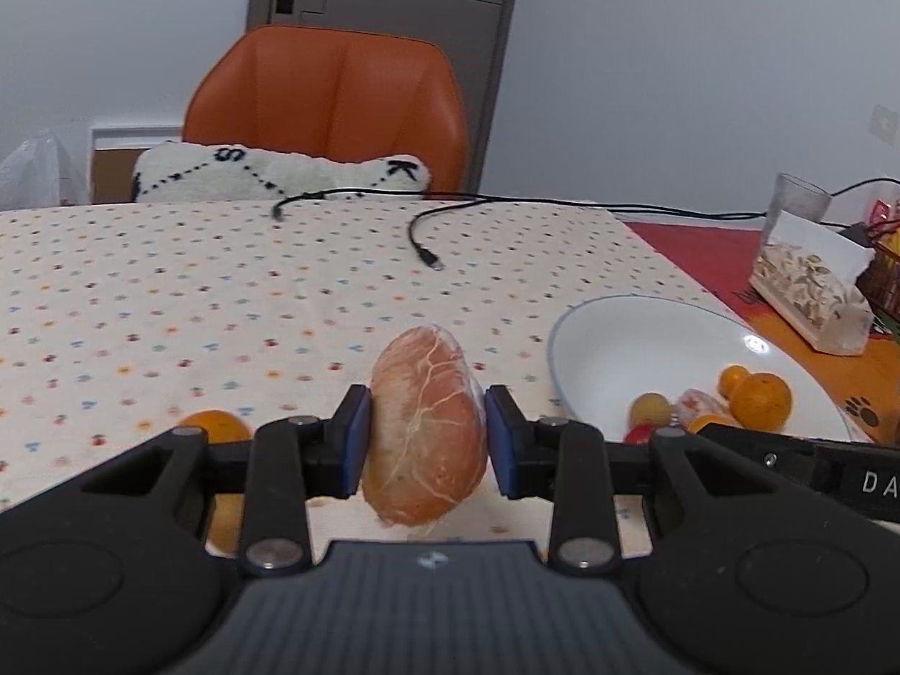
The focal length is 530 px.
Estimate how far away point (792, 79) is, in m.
0.780
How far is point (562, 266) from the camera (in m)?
0.477
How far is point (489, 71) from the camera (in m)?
1.769
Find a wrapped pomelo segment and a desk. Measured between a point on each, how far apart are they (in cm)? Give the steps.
Wrapped pomelo segment: pixel (426, 434), depth ≈ 12.4 cm
Desk: pixel (151, 295), depth ≈ 32.8 cm
Offset in the image plane ≈ 19.2 cm
Depth offset = 32.8 - 12.4 = 20.4 cm
Total distance = √(offset in the image plane² + depth offset²) = √(19.2² + 20.4²) = 28.0 cm
